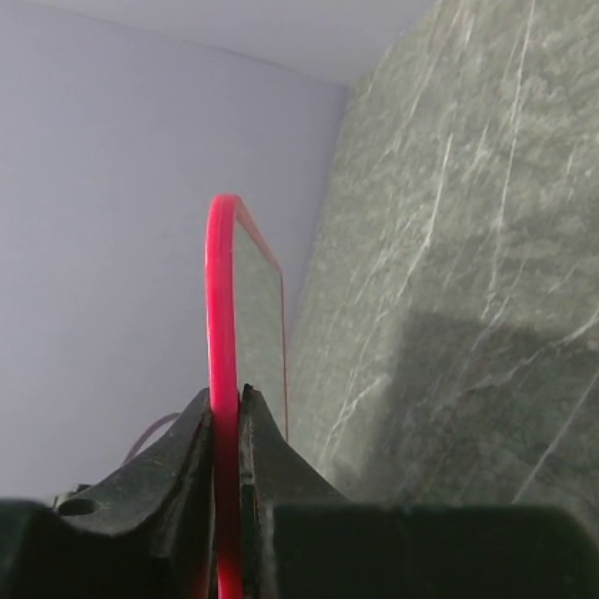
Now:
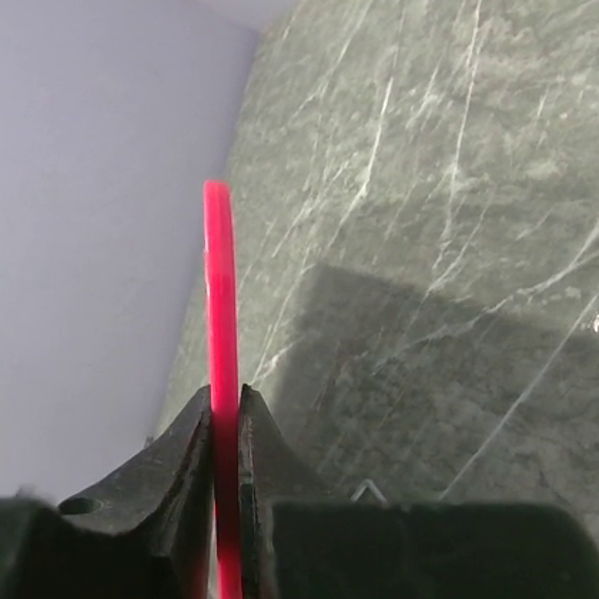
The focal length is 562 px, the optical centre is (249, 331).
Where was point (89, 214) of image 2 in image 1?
[196, 267]
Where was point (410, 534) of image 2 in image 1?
on the gripper
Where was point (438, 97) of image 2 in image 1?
[488, 152]
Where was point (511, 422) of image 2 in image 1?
[541, 473]
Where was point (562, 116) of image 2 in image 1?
[587, 173]
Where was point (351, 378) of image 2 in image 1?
[414, 424]
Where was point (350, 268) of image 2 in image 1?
[415, 317]
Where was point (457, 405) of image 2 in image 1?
[498, 454]
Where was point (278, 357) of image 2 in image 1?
[358, 400]
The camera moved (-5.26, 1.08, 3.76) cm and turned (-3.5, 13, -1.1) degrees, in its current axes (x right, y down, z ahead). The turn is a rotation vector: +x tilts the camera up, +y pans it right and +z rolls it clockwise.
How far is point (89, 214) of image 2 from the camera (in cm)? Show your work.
Same point in image 1: (196, 267)
Lens distortion: small
With the camera's turn undone = (196, 267) rotated by (3.5, -13, 1.1) degrees = (63, 225)
Disparity in x = 63 − 89 = -26 px
Pixels from centre = 63 − 249 = -186 px
Depth = (focal length × move right − pixels from centre × move ahead) ÷ disparity = (562 × (-5.26) − (-186) × 3.76) ÷ (-26) = (-2956.12 − (-699.36)) ÷ (-26) = -2256.76 ÷ (-26) = 86.8 cm
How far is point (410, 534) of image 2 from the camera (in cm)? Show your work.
Same point in image 1: it moves with the camera, so can't triangulate
Depth by eye ≈ 3.4 cm
